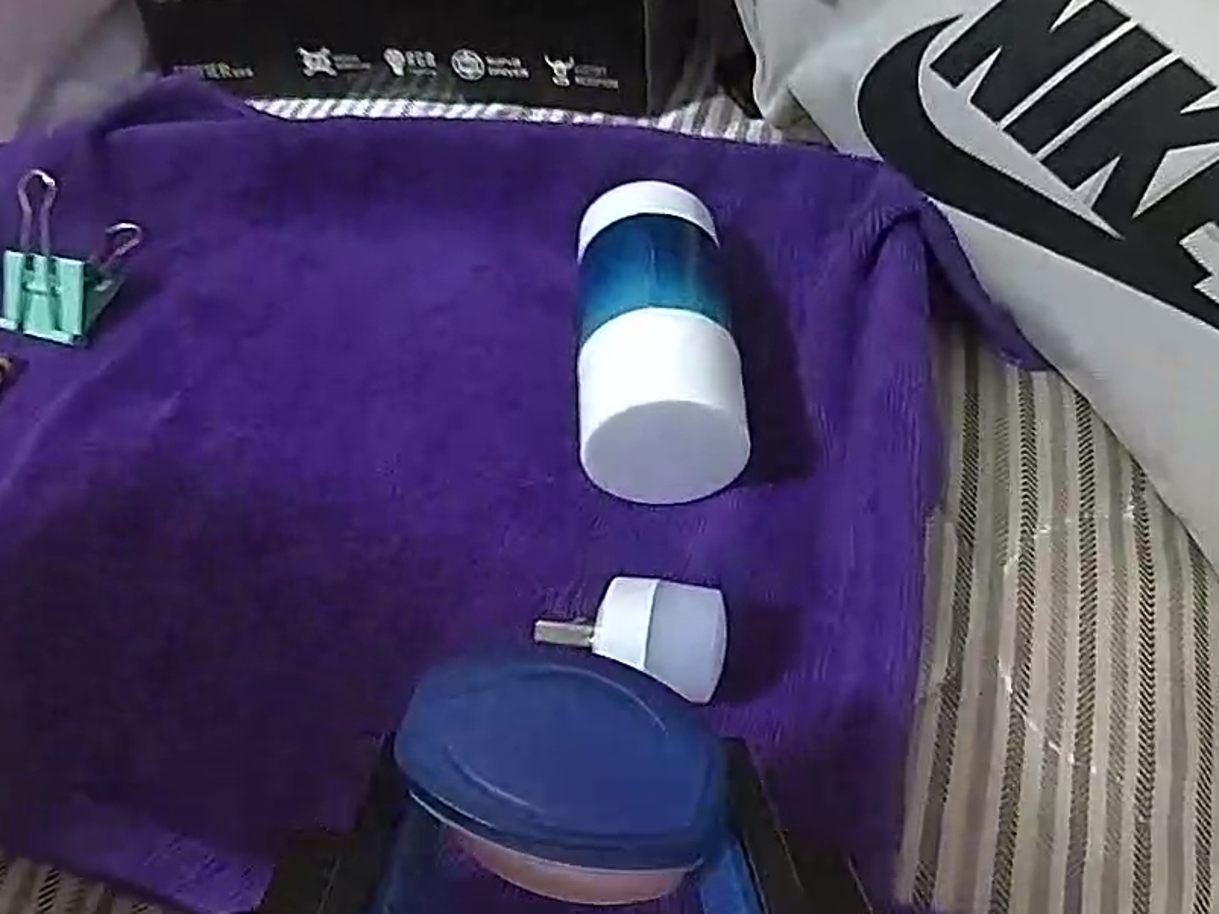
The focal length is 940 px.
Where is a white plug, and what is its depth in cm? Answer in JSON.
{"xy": [668, 636], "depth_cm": 16.7}
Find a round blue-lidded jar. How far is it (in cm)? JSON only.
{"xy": [557, 770], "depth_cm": 9.8}
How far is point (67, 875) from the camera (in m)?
0.174
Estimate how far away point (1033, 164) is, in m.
0.178
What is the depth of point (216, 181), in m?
0.271
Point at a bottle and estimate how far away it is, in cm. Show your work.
Position in the image: (661, 359)
Endpoints: (577, 349), (735, 337)
Apparent size = √((735 - 577)² + (349 - 337)²) = 158 px
Physical size ≈ 3.4 cm
Depth = focal length · physical size / apparent size = 940 · 3.4 / 158 = 20.2 cm
